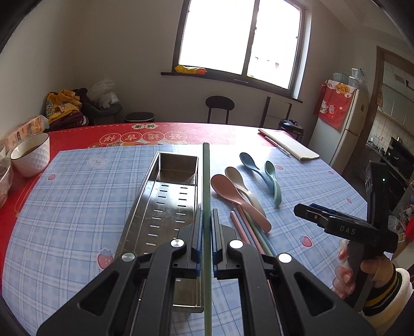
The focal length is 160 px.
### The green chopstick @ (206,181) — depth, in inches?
About 5.0 in from the camera.

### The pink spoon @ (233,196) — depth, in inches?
About 11.3 in from the camera.

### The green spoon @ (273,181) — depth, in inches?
About 13.3 in from the camera.

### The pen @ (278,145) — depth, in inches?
About 22.2 in from the camera.

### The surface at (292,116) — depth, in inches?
About 63.6 in from the camera.

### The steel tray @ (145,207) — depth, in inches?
About 9.7 in from the camera.

